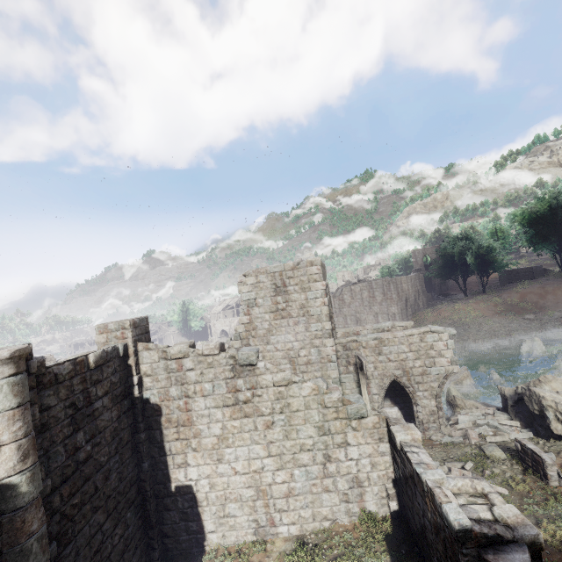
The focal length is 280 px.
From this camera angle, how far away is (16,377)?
5684 mm

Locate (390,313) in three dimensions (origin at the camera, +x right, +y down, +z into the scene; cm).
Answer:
(1533, 449, 3941)

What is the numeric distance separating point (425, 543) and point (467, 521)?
4.22 meters

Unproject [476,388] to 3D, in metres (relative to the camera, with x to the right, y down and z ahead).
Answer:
(15.93, 8.77, 22.91)

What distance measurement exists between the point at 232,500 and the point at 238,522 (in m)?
0.79

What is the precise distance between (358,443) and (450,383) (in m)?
17.9

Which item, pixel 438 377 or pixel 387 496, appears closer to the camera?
pixel 387 496

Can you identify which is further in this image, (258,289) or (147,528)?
(258,289)

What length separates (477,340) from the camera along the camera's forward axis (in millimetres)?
33344

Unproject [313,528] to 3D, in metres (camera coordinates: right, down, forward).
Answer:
(1.14, 8.56, 9.73)

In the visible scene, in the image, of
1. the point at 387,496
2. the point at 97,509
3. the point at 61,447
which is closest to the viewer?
the point at 61,447

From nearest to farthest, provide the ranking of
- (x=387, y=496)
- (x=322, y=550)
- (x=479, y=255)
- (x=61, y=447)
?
(x=61, y=447) < (x=322, y=550) < (x=387, y=496) < (x=479, y=255)

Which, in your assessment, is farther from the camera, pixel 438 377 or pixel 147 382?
pixel 438 377

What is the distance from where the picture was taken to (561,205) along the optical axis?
35.8 m

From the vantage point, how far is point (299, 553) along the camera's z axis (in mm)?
8578

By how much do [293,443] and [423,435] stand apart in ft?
28.5

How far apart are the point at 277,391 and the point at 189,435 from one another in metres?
3.55

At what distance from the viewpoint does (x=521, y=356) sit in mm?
28062

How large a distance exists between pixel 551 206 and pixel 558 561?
148ft

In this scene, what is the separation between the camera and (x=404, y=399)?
17.8 m

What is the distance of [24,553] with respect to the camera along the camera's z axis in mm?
5297

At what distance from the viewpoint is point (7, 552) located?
5.20m

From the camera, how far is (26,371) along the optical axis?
6184 millimetres
